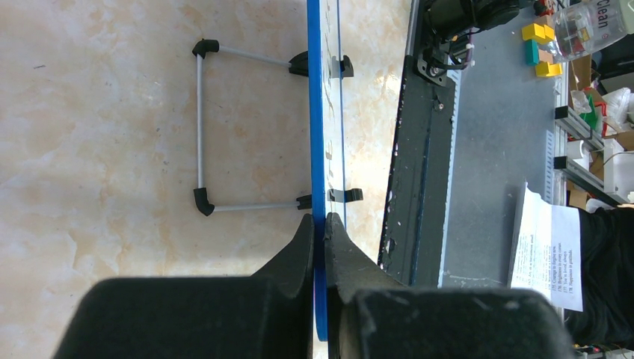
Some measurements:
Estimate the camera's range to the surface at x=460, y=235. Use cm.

50.6 cm

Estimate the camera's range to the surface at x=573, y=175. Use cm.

77.4 cm

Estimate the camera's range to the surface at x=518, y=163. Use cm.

64.2 cm

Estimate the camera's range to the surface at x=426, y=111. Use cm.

47.9 cm

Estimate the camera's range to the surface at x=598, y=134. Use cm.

87.7 cm

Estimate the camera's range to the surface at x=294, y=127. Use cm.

34.9 cm

